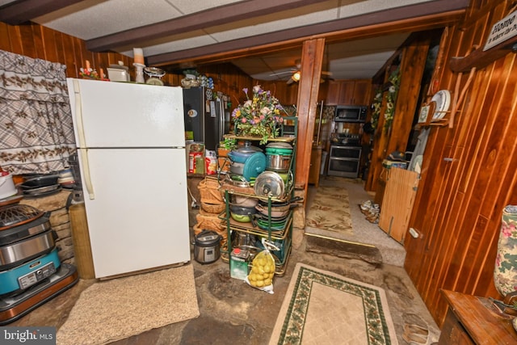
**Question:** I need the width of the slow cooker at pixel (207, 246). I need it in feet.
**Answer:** 1.0 feet.

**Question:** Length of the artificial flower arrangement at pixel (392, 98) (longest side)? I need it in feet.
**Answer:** 2.9 feet.

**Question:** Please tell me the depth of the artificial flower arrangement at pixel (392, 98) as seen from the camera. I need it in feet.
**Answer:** 10.4 feet.

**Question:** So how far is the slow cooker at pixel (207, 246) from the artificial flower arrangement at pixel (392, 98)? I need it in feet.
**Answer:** 10.1 feet.

